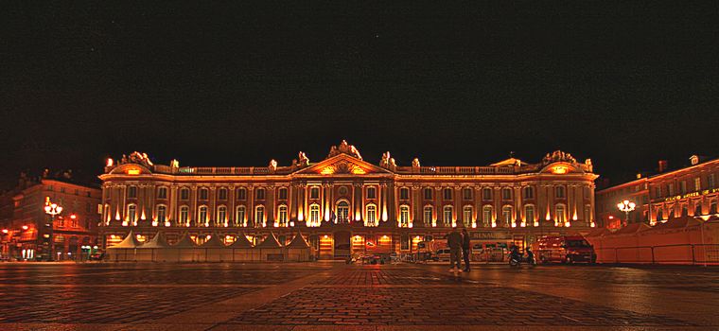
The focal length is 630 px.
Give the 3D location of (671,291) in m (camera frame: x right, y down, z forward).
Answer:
(5.30, 2.15, 10.66)

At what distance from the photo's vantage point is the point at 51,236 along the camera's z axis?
51.6m

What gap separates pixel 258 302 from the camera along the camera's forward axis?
882cm

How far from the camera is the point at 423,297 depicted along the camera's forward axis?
386 inches

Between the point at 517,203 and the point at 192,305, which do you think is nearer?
the point at 192,305

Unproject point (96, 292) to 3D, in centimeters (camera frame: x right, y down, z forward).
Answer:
(-458, 222, 1096)

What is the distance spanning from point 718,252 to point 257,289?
72.9 ft

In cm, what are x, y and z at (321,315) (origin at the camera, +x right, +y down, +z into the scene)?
(-44, 173, 726)

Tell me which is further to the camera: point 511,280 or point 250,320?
point 511,280

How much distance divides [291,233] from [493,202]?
981 inches

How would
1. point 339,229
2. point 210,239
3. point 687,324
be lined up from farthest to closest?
point 339,229 → point 210,239 → point 687,324

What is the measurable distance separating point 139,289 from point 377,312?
20.0 feet

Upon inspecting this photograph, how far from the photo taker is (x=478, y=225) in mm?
76562

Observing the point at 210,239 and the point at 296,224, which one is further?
the point at 296,224

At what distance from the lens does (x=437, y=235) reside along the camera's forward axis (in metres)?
75.5

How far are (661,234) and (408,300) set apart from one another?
25.2m

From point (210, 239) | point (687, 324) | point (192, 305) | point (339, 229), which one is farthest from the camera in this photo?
point (339, 229)

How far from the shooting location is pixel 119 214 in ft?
247

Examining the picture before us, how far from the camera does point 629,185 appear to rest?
76688mm

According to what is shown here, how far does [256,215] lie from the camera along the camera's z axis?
255 feet

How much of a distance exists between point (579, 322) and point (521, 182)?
238ft

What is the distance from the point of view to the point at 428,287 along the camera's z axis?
12.3 metres

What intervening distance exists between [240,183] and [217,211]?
14.7ft
